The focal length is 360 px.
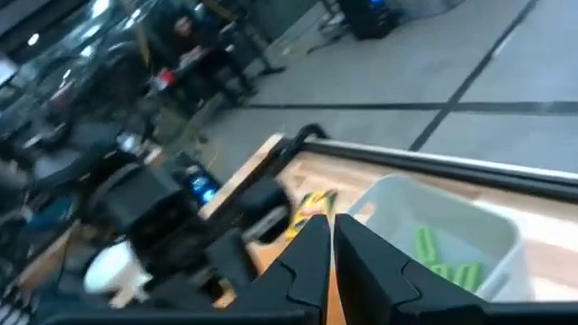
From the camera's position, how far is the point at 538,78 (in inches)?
69.16

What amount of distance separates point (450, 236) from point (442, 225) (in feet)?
0.051

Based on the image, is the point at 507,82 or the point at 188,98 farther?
the point at 188,98

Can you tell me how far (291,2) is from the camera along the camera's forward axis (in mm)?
5013

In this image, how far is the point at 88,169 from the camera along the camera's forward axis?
28.9cm

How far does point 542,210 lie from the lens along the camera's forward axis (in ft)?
1.249

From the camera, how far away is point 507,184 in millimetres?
422

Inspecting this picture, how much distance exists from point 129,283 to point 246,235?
363 mm

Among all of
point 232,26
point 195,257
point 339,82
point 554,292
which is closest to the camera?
point 195,257

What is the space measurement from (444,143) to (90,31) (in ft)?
13.311

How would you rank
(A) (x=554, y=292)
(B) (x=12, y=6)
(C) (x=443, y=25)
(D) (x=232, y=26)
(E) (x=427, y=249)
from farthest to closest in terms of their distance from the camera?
1. (D) (x=232, y=26)
2. (B) (x=12, y=6)
3. (C) (x=443, y=25)
4. (E) (x=427, y=249)
5. (A) (x=554, y=292)

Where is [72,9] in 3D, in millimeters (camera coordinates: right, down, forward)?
(-2360, -1673, 4094)

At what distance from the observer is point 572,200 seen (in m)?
0.366

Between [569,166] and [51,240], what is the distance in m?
2.105

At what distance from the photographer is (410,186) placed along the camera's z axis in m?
0.428

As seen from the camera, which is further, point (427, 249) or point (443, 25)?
point (443, 25)

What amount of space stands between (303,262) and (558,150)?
1681mm

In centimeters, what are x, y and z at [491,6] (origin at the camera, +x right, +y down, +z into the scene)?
(145.9, -112.6, 258.3)

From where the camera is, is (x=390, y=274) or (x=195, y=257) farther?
(x=195, y=257)

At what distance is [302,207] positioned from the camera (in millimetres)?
652

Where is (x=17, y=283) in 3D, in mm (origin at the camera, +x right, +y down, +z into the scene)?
(-1109, 494, 1500)

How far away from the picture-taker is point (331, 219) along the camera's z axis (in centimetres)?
58.2

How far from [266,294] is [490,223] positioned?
0.339 m
